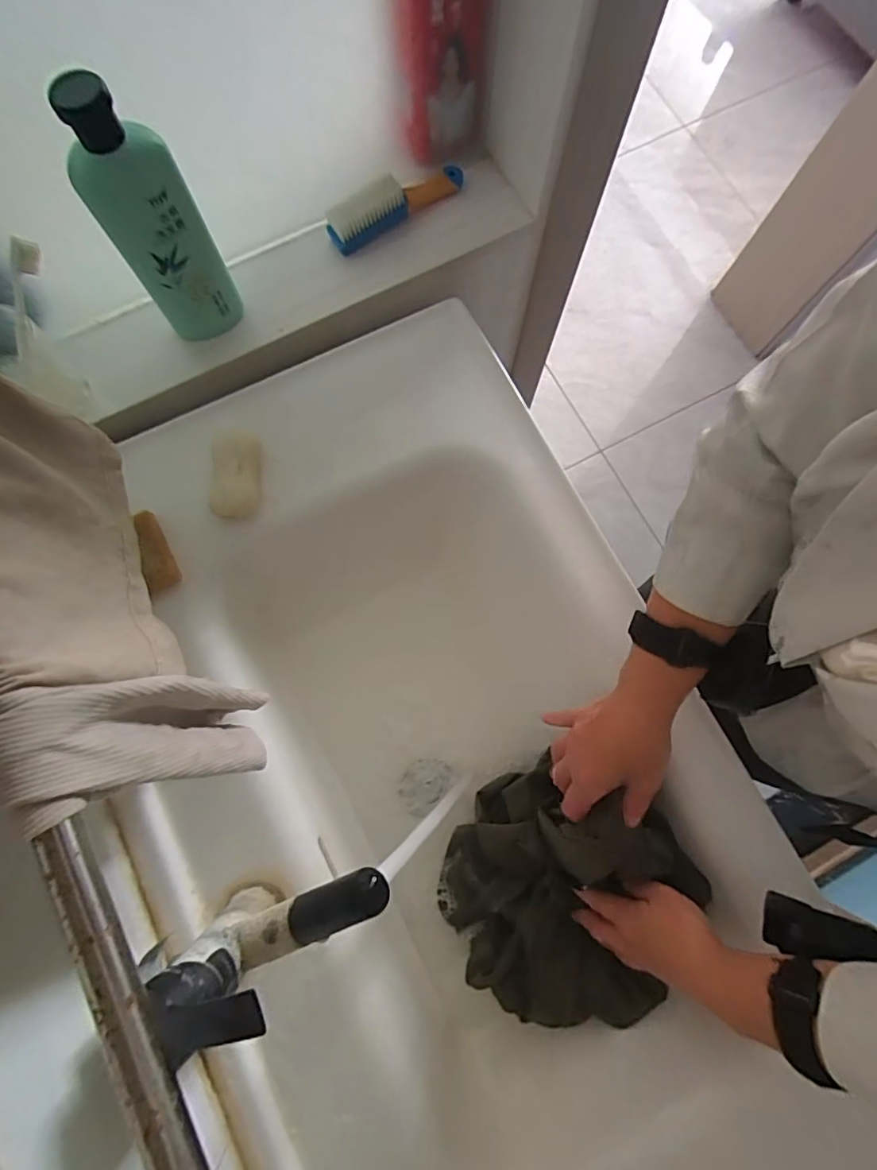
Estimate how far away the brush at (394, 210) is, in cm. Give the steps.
Edge pixels: (331, 240), (458, 166)
Actual size parallel to the image plane: about 15.1 cm
Size in the image = sqrt((458 - 331)^2 + (240 - 166)^2) = 147 px
Focal length: about 530 px
Distance from the camera = focal length * actual size / size in the image = 530 * 15.1 / 147 = 54.4 cm
